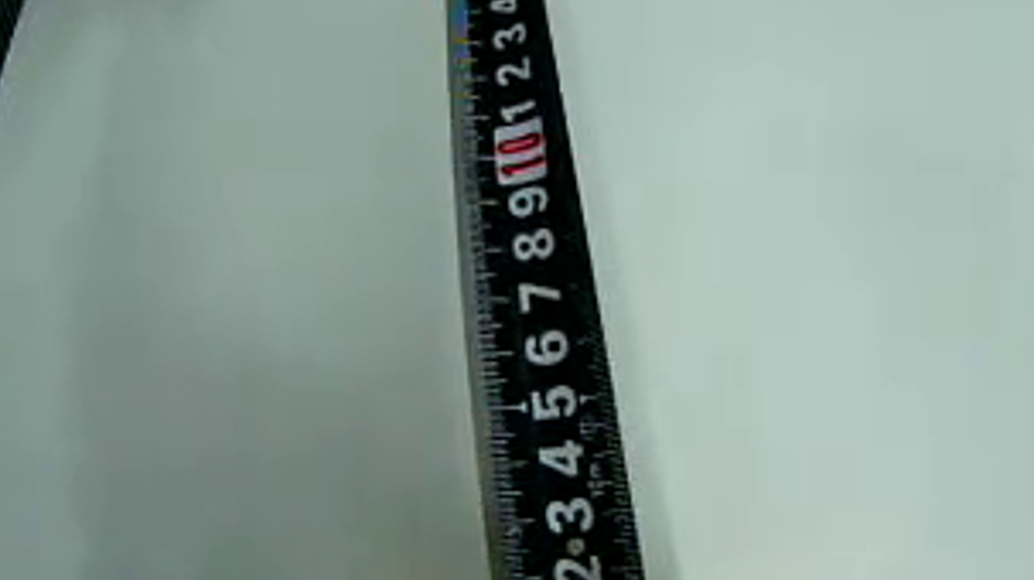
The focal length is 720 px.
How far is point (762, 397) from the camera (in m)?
0.139
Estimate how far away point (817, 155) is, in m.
0.154
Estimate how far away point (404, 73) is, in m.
0.159
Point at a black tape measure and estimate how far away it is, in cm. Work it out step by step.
Location: (544, 407)
Edges: (465, 265), (583, 246)
Apparent size = sqrt((583 - 465)^2 + (265 - 246)^2) = 120 px
True size ≈ 2.1 cm
Distance = focal length * true size / apparent size = 720 * 2.1 / 120 = 12.6 cm
